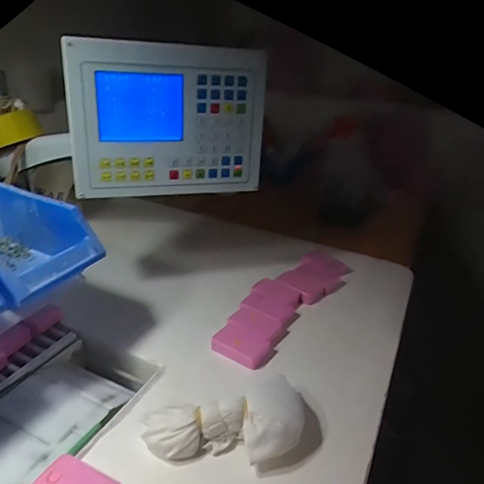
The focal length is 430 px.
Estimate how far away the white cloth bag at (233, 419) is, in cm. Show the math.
Endpoints: (149, 450), (303, 406)
Actual span ≈ 16.4 cm
Span in the image = √((303 - 149)² + (450 - 406)²) = 160 px
Depth = focal length · actual span / span in the image = 430 · 16.4 / 160 = 44.1 cm
